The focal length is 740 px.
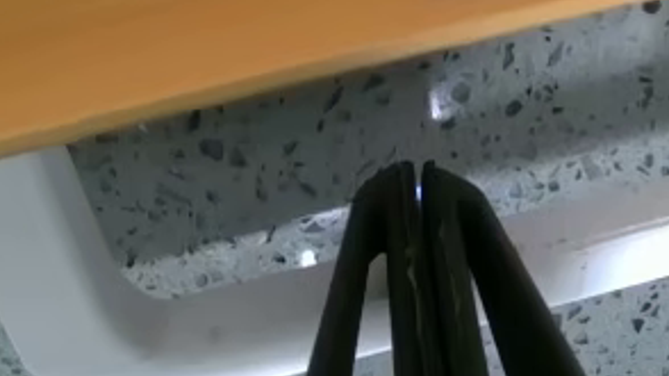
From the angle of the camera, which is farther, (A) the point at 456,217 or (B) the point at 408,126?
(B) the point at 408,126

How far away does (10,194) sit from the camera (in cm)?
11.0

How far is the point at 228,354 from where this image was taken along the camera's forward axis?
12.5 cm

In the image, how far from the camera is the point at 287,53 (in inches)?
2.95

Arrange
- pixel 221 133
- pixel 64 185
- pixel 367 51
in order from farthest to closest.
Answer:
pixel 221 133, pixel 64 185, pixel 367 51

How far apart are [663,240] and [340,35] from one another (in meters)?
0.075

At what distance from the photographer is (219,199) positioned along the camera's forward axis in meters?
0.147

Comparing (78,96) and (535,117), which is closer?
(78,96)

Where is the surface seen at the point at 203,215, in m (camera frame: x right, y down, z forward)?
(-0.026, 0.006, 0.147)

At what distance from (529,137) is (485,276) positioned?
5.8 cm

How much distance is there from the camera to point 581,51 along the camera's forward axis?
0.479 feet

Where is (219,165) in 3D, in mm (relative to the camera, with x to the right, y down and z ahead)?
(-22, -4, 144)

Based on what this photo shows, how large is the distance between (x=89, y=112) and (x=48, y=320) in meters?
0.060

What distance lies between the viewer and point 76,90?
79 mm

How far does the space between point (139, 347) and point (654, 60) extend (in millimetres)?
114

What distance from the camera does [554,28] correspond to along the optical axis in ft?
0.471

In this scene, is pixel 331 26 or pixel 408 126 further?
pixel 408 126

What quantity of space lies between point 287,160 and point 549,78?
0.055 meters

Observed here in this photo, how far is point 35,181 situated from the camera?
0.111 m

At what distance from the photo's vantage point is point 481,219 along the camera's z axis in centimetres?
10.8

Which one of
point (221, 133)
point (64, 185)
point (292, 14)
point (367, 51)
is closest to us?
point (367, 51)

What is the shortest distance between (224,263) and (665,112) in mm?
98

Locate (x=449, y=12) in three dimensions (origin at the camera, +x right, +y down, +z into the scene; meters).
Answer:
(0.012, -0.018, 0.077)
